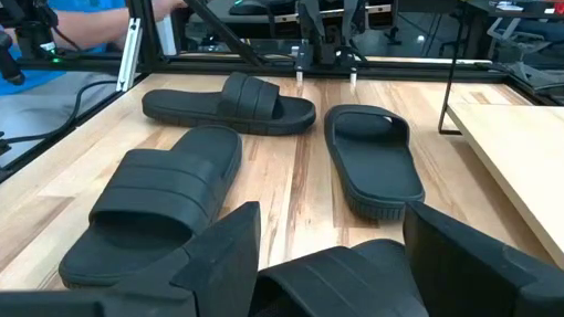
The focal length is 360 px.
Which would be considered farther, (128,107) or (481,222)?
(128,107)

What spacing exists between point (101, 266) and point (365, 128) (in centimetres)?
32.1

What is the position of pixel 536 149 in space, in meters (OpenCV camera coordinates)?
(0.274, -0.009, 0.366)

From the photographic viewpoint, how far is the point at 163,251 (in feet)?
0.95

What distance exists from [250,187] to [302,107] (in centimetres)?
17.6

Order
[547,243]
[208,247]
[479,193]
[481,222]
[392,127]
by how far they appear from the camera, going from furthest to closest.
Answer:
1. [392,127]
2. [479,193]
3. [481,222]
4. [547,243]
5. [208,247]

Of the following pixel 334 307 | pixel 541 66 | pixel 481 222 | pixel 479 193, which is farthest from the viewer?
pixel 541 66

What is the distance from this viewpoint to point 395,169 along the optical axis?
373 millimetres

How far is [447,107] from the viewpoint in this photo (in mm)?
480

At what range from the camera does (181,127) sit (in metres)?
0.53

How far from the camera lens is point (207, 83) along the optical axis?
700mm

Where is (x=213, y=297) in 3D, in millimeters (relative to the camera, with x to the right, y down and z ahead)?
(-12, 25, 65)

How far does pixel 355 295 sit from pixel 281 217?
0.16 meters

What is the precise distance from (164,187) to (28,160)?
0.26 m

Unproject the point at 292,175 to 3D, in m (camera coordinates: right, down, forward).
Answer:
(0.013, 0.019, 0.413)

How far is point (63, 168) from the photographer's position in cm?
43.5

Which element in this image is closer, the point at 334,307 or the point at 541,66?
the point at 334,307

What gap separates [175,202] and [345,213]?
161mm

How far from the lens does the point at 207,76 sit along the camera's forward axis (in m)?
0.74

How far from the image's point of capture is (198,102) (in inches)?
21.14

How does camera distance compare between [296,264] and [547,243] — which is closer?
[296,264]

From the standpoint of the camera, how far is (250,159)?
44.8cm

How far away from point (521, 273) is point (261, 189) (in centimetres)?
33.5
